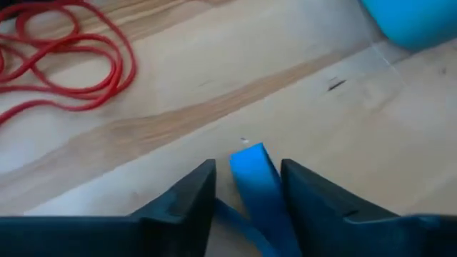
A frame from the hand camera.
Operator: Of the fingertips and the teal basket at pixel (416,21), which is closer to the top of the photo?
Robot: The teal basket at pixel (416,21)
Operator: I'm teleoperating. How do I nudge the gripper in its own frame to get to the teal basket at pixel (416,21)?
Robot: 0.085 m right, 0.068 m up, 0.033 m forward
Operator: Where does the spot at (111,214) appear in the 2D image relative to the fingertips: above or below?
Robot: Below
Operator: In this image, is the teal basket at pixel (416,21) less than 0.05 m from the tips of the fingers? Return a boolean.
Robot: False
